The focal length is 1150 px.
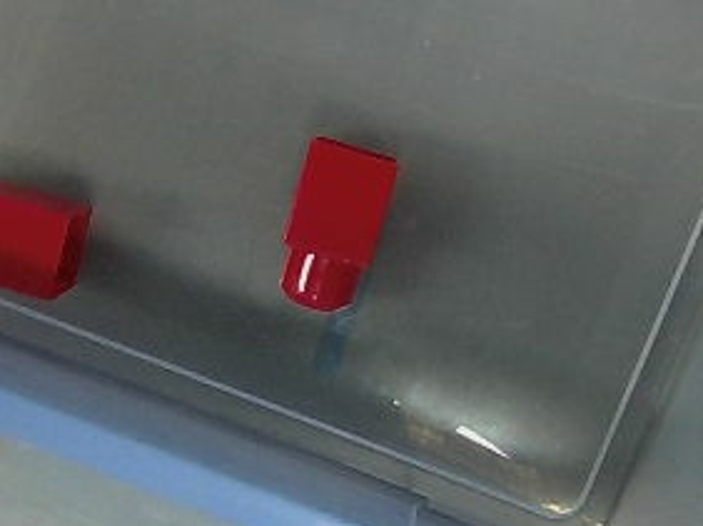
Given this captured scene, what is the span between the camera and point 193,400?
43.6 centimetres

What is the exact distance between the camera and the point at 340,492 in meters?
0.427

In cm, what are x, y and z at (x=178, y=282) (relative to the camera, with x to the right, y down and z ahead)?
(-6.4, 0.7, 42.9)

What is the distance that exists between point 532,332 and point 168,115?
0.155 m

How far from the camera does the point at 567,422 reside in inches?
16.97

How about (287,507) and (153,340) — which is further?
(153,340)

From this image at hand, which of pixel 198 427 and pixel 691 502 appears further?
pixel 198 427

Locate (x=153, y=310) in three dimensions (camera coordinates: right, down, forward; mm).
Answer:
(-73, 17, 431)

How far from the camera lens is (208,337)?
43.2cm

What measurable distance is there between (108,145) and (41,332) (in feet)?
0.244

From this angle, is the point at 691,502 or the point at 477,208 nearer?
the point at 691,502

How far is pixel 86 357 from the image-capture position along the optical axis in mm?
436

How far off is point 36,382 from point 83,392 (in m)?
0.017

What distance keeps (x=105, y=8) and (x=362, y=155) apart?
0.369 ft

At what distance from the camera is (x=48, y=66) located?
1.376ft

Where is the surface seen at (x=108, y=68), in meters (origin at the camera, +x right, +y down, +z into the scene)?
(-0.088, -0.070, 0.419)

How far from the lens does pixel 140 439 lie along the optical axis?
1.353 feet

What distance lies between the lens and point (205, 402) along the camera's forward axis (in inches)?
17.16

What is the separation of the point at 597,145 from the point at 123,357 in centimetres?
19.2

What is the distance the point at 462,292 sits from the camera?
1.397ft

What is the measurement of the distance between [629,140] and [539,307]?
0.228ft
